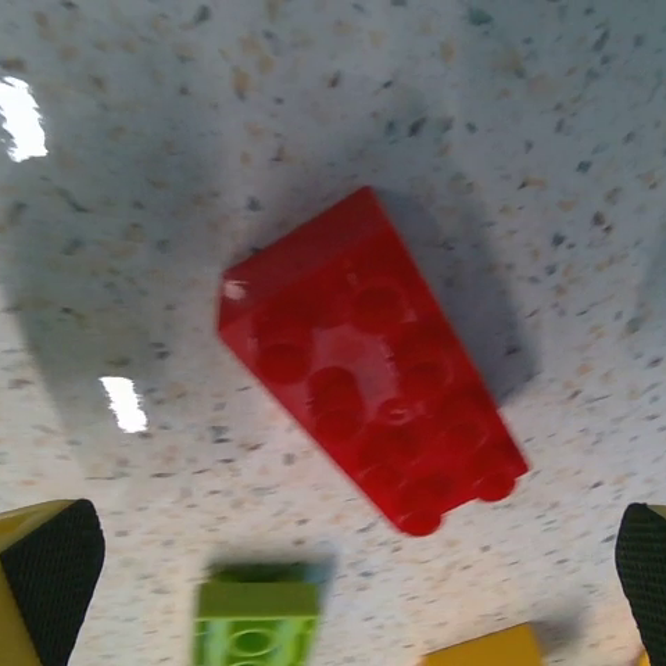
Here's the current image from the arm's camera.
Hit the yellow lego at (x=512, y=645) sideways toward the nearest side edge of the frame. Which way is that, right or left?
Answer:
right
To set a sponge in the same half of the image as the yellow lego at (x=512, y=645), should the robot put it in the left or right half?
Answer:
right
